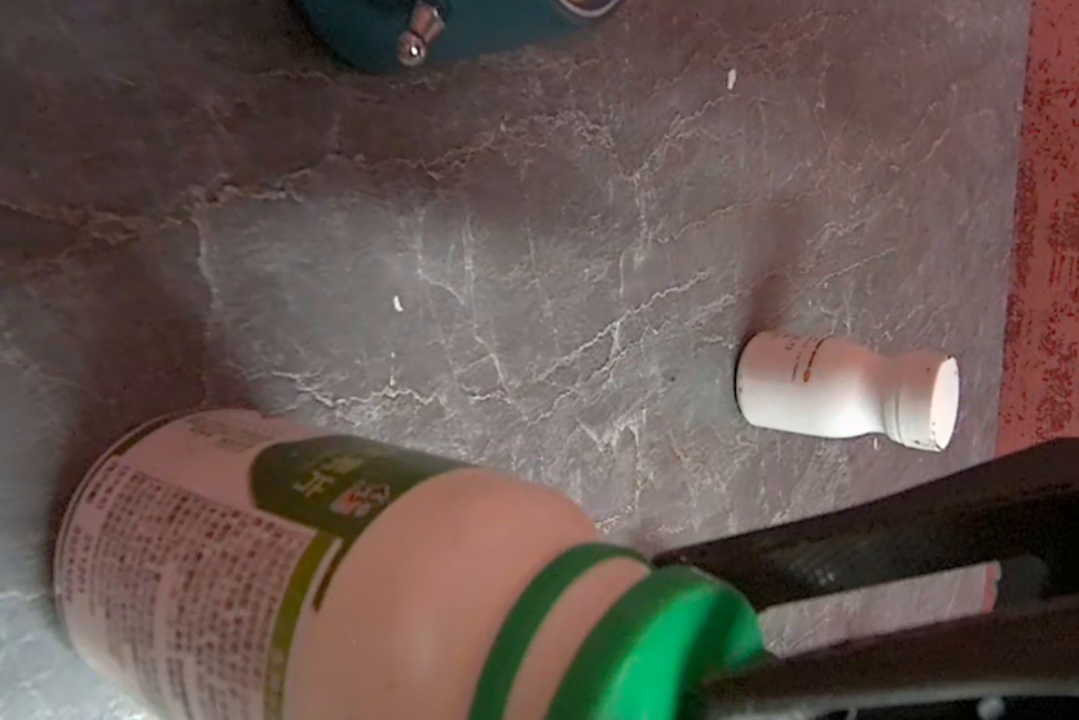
Q: Let's figure out how wide the white bottle at pixel (809, 383) is.
A: roughly 3.2 cm
Q: Estimate how far from the lens the white bottle at pixel (809, 383) is.
A: roughly 31.8 cm
